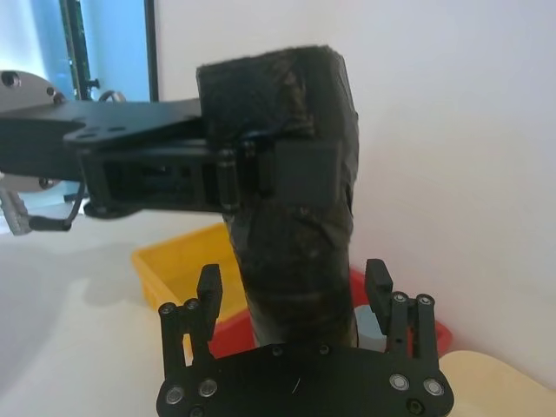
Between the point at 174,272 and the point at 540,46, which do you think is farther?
the point at 174,272

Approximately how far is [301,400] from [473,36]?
0.348 metres

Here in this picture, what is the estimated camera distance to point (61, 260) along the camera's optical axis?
52.9cm

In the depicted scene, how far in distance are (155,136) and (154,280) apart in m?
0.330

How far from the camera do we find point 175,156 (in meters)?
0.109

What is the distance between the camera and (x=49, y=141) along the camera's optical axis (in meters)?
0.147

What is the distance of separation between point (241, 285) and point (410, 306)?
1.343 feet

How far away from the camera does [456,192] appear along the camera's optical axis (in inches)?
14.07

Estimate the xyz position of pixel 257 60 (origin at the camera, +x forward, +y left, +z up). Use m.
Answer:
(0.108, 0.007, 0.047)

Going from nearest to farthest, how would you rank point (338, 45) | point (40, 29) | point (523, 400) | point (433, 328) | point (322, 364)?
point (322, 364)
point (433, 328)
point (523, 400)
point (338, 45)
point (40, 29)

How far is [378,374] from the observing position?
3.66 inches

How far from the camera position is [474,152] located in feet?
1.097

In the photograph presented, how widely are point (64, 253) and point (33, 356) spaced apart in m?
0.193

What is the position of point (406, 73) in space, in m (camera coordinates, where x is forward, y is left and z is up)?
(0.365, -0.136, 0.145)

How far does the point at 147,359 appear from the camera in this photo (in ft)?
1.294

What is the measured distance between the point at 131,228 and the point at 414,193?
0.484 metres

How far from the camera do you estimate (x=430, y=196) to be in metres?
0.380

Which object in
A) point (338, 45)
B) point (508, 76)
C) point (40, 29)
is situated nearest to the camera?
point (508, 76)

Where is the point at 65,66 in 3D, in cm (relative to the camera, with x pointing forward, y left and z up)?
(144.5, 91.6, 60.8)

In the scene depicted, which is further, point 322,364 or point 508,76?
point 508,76

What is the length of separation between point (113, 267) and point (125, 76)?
76.2 cm

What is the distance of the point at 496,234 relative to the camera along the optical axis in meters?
0.339
